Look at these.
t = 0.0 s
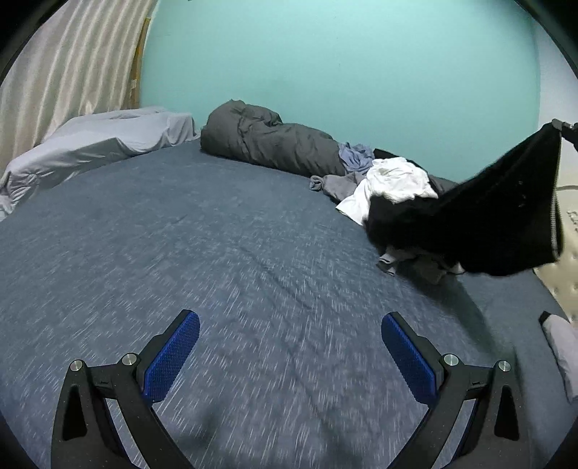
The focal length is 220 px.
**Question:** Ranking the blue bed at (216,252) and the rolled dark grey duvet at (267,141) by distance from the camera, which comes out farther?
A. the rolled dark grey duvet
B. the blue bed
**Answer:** A

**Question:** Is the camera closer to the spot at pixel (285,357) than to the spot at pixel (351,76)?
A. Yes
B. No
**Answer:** A

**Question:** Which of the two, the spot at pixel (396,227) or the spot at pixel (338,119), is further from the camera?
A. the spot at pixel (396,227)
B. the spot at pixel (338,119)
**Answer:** B

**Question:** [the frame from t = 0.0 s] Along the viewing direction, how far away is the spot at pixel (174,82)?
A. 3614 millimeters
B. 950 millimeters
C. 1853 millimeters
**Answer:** B

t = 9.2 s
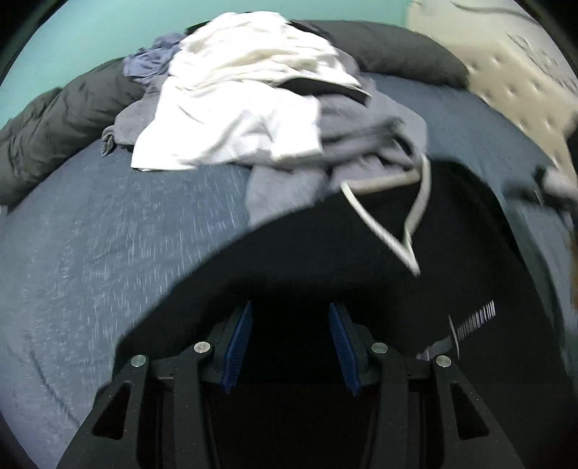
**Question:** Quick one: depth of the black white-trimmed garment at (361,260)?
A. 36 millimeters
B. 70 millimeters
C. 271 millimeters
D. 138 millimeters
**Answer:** D

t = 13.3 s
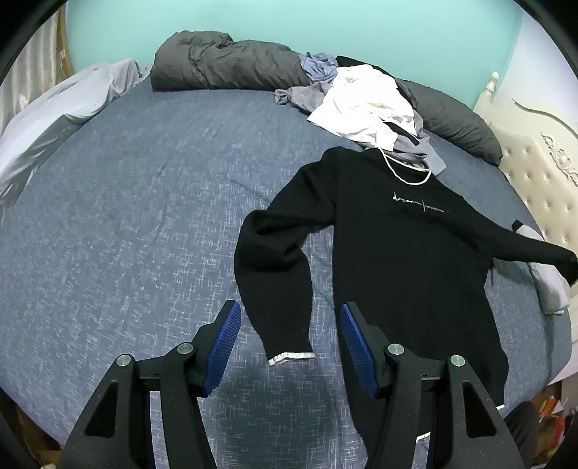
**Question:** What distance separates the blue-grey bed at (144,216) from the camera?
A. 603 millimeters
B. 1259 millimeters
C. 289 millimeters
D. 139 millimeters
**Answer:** C

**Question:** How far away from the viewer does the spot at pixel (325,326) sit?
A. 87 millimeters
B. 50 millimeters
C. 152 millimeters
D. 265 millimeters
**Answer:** D

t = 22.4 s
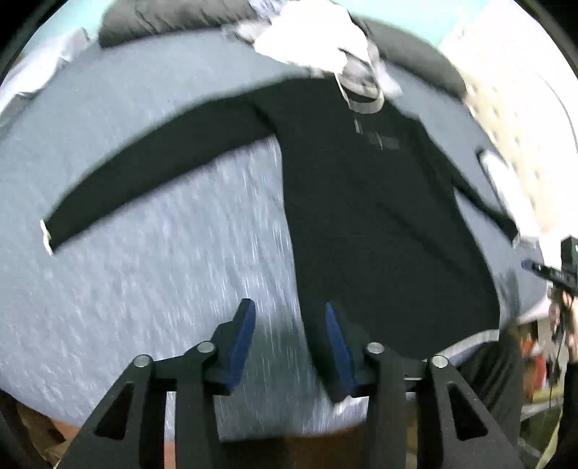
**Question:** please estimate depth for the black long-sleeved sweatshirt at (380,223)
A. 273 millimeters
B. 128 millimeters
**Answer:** A

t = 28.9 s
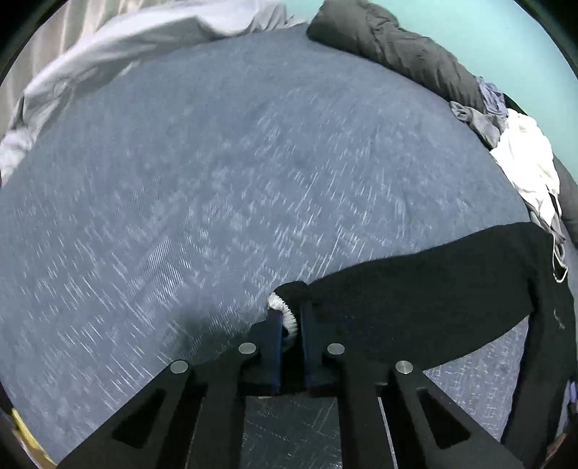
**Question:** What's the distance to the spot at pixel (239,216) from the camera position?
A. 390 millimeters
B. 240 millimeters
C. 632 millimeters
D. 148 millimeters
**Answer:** D

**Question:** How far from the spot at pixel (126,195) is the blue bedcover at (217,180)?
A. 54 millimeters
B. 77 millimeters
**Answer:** B

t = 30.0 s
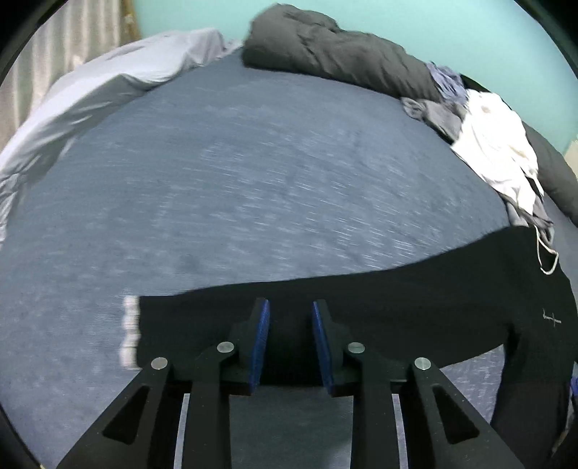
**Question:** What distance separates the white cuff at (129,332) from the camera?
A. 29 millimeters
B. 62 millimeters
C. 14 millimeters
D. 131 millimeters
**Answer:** D

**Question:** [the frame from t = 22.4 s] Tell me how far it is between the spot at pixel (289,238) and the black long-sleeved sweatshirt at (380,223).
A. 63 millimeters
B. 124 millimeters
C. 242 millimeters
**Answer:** B

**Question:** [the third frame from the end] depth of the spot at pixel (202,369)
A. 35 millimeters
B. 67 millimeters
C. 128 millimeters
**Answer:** B

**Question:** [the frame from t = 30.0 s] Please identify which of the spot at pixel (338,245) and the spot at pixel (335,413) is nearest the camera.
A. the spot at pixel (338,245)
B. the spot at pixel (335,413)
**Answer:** B

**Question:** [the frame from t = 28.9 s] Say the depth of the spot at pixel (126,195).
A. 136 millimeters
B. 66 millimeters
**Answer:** A

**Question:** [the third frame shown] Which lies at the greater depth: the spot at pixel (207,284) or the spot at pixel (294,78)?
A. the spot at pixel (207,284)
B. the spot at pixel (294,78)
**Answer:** B

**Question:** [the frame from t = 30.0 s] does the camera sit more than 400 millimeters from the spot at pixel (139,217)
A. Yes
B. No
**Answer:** B

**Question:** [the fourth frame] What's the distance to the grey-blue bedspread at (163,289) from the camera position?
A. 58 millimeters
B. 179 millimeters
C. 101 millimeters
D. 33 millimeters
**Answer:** B

